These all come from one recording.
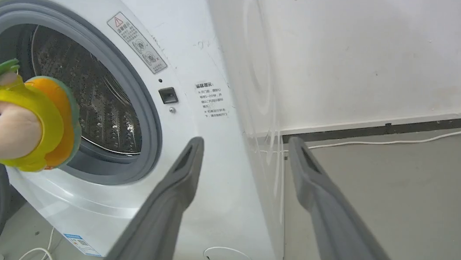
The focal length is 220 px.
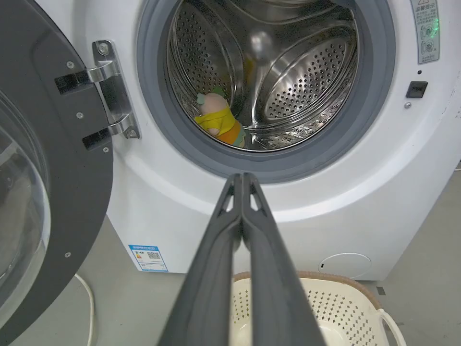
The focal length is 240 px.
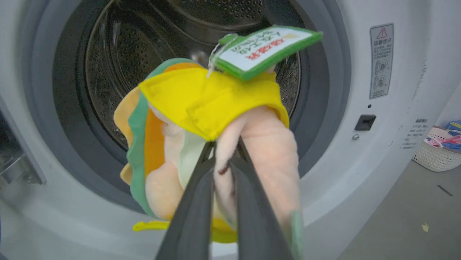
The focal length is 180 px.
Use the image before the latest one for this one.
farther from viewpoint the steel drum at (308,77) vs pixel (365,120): The steel drum at (308,77)
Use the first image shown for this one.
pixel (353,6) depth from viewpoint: 60 cm
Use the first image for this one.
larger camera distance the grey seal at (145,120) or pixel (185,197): The grey seal at (145,120)
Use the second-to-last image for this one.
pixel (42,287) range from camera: 32 cm
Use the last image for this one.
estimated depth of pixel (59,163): 20 cm
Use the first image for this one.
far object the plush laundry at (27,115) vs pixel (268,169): Pixel (268,169)
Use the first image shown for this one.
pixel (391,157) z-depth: 70 cm
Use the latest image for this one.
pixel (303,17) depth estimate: 16 cm
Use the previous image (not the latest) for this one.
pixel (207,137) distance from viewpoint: 47 cm
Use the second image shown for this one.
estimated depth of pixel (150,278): 64 cm
